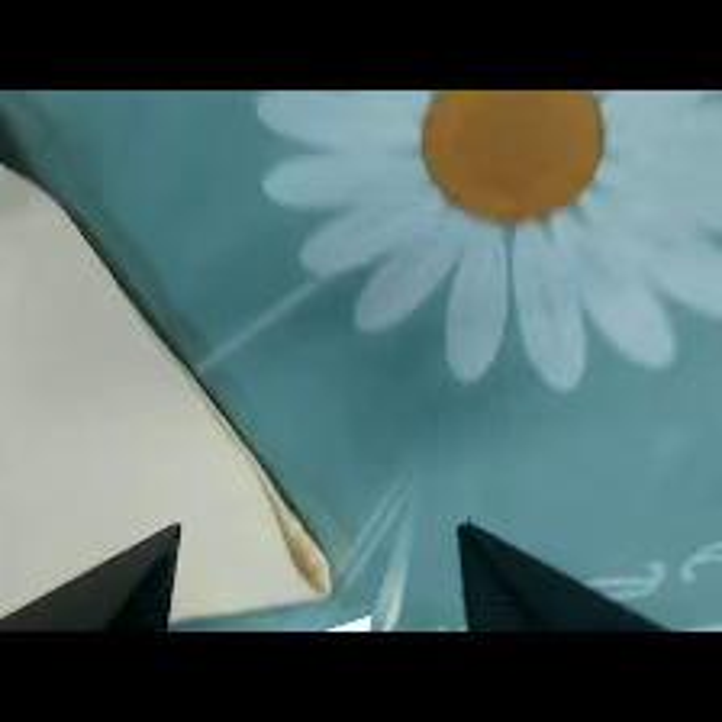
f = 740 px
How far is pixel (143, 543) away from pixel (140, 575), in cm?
1.9 cm
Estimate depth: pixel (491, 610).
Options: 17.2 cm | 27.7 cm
17.2 cm
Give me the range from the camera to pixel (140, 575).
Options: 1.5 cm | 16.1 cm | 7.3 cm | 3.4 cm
16.1 cm
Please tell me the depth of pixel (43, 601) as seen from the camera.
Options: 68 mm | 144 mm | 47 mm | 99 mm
144 mm
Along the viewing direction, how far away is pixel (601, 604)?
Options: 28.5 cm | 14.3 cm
14.3 cm
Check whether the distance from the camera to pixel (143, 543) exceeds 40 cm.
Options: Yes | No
No
